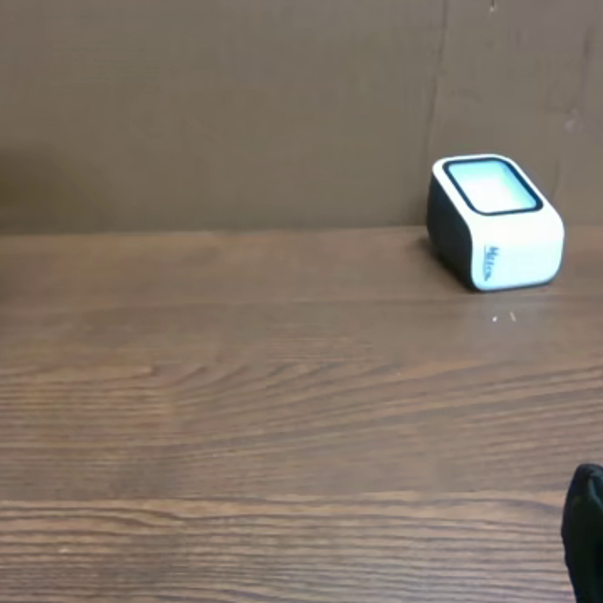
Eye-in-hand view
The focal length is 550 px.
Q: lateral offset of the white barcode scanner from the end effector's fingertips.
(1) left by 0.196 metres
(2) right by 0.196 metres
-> 2
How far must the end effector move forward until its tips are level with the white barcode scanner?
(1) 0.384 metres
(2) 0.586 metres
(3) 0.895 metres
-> 1
